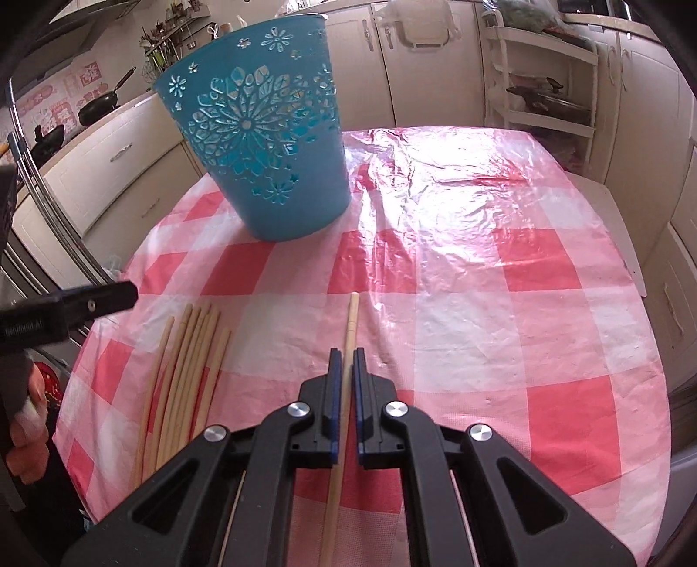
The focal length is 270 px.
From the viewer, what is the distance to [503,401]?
0.099 meters

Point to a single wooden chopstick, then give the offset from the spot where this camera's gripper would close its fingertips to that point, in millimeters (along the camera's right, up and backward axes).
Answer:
(351,321), offset (1, 20, -18)

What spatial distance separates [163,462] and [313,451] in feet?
0.401

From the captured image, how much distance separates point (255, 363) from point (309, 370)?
0.035m

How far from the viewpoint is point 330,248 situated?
189 mm

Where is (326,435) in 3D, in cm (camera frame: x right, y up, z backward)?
(-0.6, -4.2, -7.1)

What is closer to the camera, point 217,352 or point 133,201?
point 217,352

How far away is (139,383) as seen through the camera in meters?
0.148

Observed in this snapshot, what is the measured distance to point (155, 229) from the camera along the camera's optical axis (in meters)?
0.292

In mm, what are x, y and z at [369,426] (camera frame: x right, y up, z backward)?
(6, -40, -73)

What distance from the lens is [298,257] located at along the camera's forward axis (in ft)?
0.627

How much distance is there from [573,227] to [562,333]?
10.1cm

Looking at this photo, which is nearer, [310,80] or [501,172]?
[310,80]

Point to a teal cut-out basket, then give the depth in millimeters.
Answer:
(262,144), 140 millimeters

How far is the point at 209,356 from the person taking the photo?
0.501 ft

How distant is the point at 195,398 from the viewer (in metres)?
0.133

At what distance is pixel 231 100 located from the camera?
0.111 metres

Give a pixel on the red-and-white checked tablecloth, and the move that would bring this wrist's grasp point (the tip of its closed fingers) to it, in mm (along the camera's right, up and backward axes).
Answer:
[501,297], offset (85, 34, -4)

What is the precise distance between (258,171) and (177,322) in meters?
0.130

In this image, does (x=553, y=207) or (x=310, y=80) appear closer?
(x=310, y=80)
